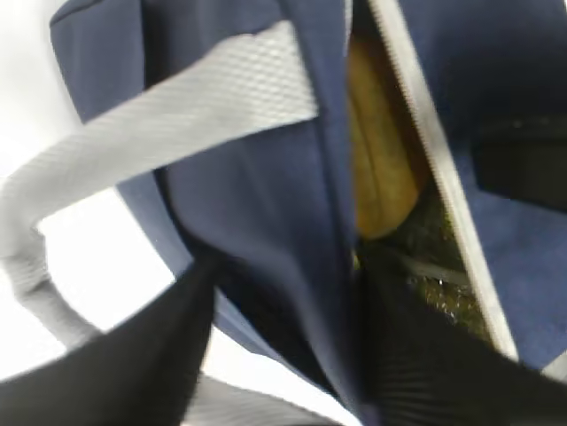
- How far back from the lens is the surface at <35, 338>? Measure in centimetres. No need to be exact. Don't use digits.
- twenty-six centimetres
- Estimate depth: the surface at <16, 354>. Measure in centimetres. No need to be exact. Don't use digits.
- twenty-five centimetres
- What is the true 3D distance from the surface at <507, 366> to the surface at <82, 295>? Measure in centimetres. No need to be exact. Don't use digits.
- twenty-five centimetres
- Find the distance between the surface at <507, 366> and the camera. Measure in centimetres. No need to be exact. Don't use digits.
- seven centimetres
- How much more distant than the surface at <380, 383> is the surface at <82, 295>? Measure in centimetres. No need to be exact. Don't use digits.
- sixteen centimetres
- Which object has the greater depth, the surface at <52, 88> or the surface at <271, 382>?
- the surface at <271, 382>
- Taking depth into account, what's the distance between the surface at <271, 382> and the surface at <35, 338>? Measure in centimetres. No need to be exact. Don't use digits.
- sixteen centimetres
